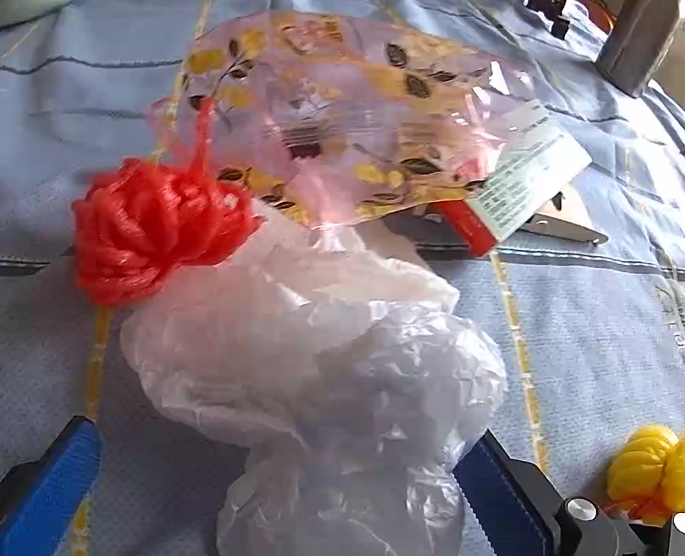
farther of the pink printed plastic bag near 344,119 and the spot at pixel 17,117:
spot at pixel 17,117
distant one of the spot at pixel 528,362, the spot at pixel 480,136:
spot at pixel 528,362
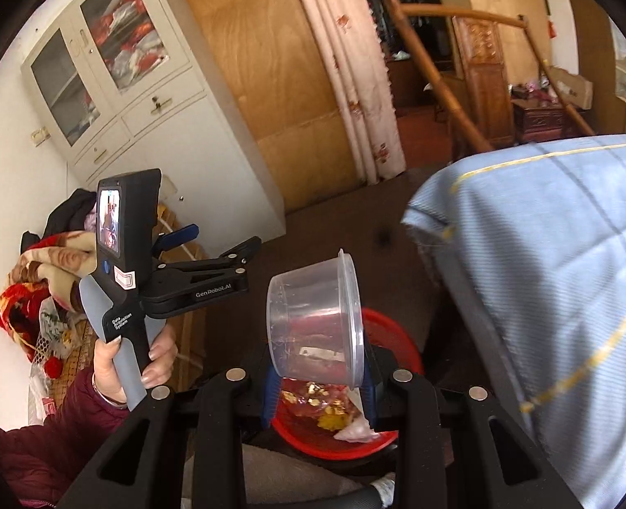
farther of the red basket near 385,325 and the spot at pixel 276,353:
red basket near 385,325
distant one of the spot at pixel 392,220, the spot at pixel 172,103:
spot at pixel 392,220
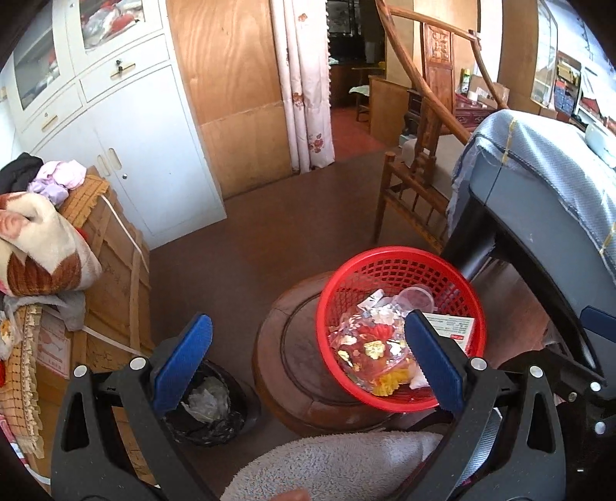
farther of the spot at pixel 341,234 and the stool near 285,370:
spot at pixel 341,234
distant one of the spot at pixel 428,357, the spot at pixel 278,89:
spot at pixel 278,89
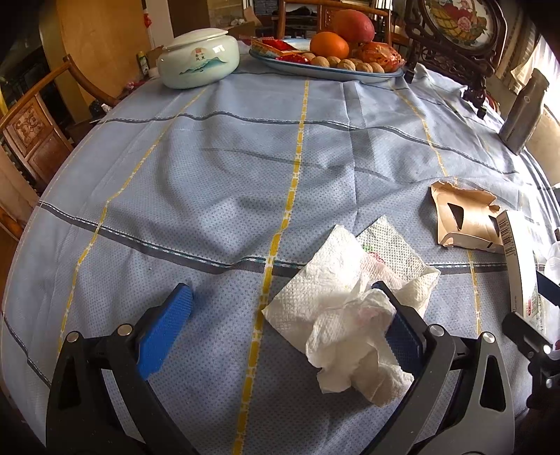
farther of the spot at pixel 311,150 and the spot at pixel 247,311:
spot at pixel 311,150
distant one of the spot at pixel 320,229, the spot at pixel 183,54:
spot at pixel 183,54
